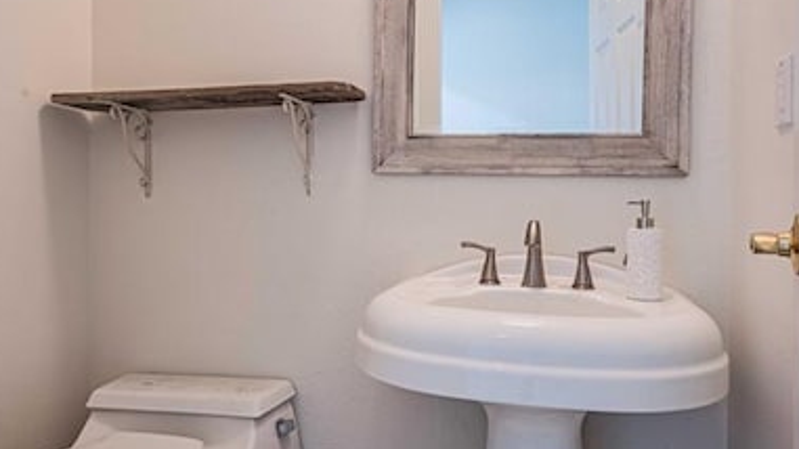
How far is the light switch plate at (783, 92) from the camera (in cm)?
101.9
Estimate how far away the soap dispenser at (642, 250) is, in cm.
122.9
